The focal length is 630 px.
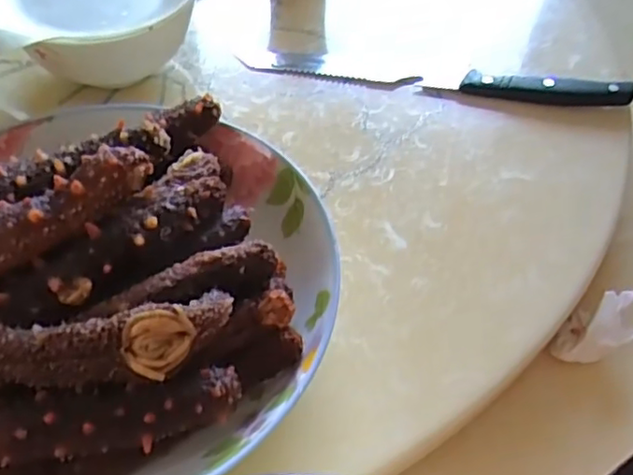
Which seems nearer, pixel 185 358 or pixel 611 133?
pixel 185 358

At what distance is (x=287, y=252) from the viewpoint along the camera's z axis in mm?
285

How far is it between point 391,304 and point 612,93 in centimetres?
20.0

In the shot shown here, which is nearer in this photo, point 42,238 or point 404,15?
point 42,238

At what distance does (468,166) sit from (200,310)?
0.19 meters

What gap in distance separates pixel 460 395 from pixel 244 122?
194mm

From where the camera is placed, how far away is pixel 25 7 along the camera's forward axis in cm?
33.6

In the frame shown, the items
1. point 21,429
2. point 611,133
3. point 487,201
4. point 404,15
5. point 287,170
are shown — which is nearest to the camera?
point 21,429

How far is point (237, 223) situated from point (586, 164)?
0.678 feet

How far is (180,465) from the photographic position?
0.751 ft

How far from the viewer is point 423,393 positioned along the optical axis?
262mm

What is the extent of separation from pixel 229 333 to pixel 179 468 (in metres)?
0.05

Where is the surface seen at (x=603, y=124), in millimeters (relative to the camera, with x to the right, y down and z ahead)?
(170, -67, 368)

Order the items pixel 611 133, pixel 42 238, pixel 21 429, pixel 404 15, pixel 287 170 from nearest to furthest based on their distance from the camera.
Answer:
pixel 21 429
pixel 42 238
pixel 287 170
pixel 611 133
pixel 404 15

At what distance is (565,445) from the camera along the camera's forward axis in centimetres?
28.7

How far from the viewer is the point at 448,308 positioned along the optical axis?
28.9 cm

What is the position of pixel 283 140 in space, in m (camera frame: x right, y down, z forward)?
(-0.018, -0.055, 0.353)

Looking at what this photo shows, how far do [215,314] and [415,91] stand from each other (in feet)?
0.74

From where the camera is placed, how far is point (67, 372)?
0.20 m

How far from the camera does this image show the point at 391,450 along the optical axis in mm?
247

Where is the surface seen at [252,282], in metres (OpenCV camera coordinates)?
(-0.024, 0.017, 0.240)

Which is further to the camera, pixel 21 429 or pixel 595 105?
pixel 595 105

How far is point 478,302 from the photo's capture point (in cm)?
29.1
